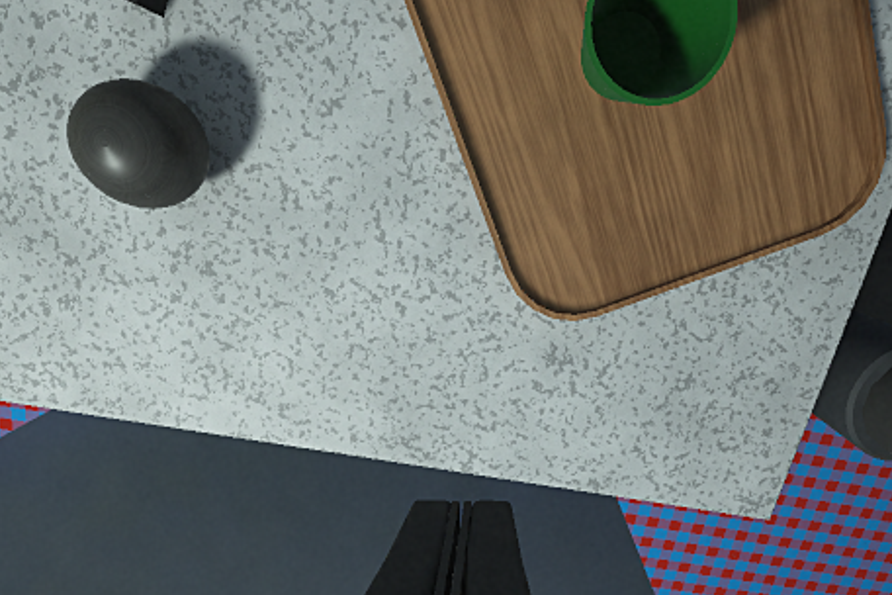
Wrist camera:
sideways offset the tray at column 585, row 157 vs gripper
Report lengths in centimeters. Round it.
6 centimeters to the right
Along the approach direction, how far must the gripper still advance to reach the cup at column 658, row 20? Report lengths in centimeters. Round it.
26 centimeters
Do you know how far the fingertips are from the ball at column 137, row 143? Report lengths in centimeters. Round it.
29 centimeters
